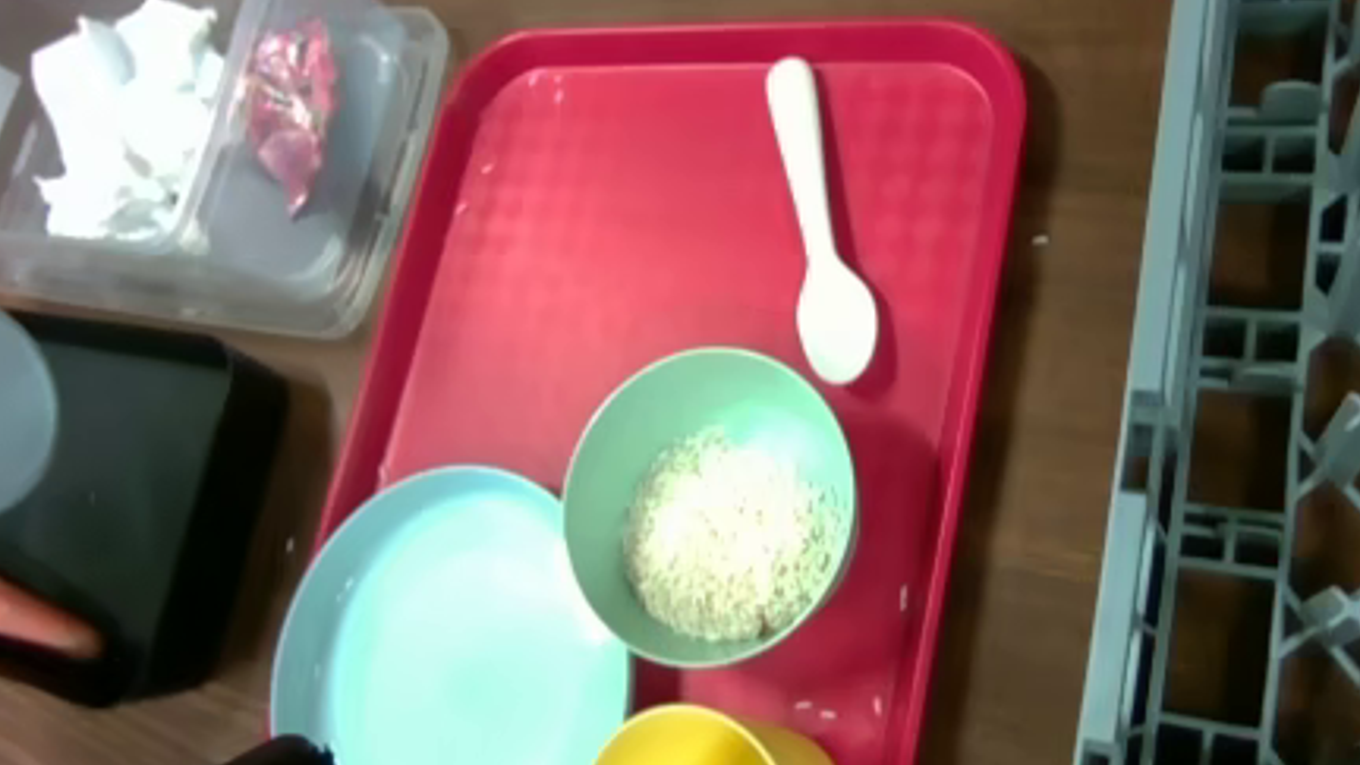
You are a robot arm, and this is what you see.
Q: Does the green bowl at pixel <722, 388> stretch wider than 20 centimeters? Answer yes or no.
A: No.
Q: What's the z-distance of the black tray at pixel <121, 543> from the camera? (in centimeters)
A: 53.8 centimeters.
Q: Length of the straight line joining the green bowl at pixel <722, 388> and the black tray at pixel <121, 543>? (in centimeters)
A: 36.5 centimeters.
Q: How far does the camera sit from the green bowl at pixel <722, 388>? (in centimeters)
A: 40.6 centimeters.
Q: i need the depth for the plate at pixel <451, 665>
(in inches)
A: 17.6 inches.
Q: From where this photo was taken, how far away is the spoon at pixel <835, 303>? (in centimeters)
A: 41.9 centimeters.
